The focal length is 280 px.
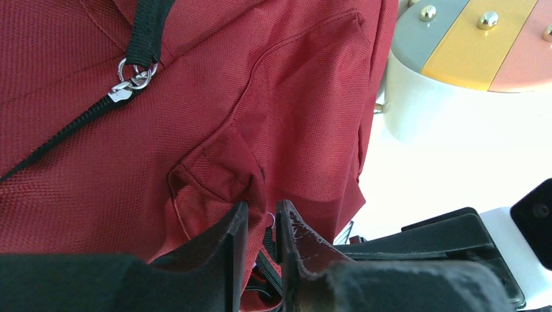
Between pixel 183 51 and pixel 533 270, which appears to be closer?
pixel 183 51

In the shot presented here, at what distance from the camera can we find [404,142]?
1.650 ft

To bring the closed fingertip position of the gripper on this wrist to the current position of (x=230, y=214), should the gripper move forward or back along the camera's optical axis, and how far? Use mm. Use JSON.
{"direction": "back", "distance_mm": 31}

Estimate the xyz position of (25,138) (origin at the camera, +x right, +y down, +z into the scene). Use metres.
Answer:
(-0.086, -0.007, 0.093)

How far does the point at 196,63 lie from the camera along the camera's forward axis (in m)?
0.136

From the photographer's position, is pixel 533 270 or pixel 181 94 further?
pixel 533 270

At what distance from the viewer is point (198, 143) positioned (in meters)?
0.138

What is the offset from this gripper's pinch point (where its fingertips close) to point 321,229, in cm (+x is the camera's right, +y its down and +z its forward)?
(3.7, 2.6, 5.4)

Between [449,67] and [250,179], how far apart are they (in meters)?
0.338

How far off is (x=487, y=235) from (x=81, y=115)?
0.219 metres

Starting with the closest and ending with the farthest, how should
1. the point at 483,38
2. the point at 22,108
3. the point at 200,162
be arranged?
the point at 22,108 → the point at 200,162 → the point at 483,38

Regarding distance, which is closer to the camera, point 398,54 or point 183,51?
point 183,51

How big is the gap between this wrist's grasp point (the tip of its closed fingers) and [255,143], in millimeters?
41

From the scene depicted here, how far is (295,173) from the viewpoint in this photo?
0.612 feet

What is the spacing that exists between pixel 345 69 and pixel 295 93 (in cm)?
3.5

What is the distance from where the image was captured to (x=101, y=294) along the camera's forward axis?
30 millimetres

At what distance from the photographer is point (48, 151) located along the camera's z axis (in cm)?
9.7

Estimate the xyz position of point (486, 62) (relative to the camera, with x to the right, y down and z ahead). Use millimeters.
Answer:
(261, -122, 349)

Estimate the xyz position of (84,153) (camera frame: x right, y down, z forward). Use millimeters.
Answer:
(-73, -2, 103)

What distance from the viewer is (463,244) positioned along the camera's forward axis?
168 millimetres

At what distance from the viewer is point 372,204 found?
2.420ft

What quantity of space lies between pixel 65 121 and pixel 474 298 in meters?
0.124

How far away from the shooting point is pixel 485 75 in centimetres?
33.8

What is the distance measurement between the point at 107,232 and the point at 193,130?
57mm

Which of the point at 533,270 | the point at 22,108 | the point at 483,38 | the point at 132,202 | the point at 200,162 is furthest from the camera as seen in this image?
the point at 483,38

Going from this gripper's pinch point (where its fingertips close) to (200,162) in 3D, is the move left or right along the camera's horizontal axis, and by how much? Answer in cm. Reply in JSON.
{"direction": "left", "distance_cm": 3.2}

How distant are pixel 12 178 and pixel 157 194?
0.162 feet
